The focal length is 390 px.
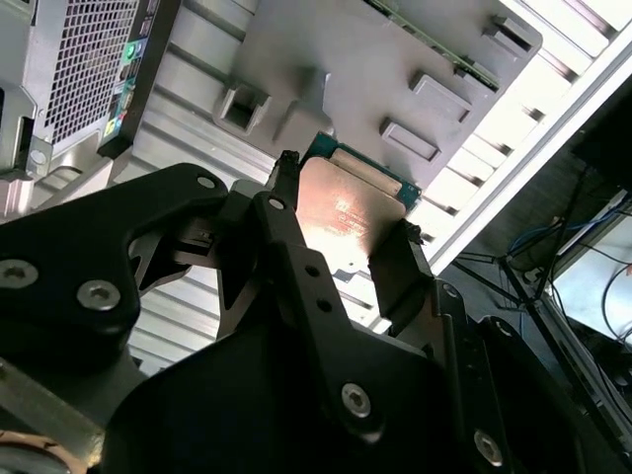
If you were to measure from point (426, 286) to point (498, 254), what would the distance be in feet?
4.870

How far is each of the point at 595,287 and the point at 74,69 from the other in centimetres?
161.0

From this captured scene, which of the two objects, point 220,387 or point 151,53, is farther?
point 151,53

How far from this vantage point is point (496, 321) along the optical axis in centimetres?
11.2

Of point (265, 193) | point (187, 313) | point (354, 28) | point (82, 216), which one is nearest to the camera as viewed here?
point (82, 216)

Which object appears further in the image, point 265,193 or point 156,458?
point 265,193

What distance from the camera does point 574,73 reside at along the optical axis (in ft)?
1.116

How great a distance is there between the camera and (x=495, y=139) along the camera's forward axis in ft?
1.229

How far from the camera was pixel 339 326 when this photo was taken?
0.075 meters

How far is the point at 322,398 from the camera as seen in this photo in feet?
0.197

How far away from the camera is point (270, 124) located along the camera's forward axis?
14.46 inches

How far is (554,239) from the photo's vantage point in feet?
4.254

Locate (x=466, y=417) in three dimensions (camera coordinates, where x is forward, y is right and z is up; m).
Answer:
(0.070, 0.027, -0.033)

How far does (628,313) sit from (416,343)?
1.743m

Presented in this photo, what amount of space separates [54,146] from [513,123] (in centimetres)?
37.7

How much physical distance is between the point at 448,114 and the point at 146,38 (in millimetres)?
264

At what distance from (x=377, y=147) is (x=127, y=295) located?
0.336 metres

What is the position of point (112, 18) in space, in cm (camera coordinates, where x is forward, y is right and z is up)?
(24.8, -12.9, 13.9)

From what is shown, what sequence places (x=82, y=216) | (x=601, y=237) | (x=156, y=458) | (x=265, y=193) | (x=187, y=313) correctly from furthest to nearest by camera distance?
(x=601, y=237)
(x=187, y=313)
(x=265, y=193)
(x=82, y=216)
(x=156, y=458)

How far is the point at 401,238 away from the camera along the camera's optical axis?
145 millimetres

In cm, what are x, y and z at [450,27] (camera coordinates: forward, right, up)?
(31.7, 11.1, 17.0)

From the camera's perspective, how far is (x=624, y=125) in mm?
1104

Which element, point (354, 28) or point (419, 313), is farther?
point (354, 28)
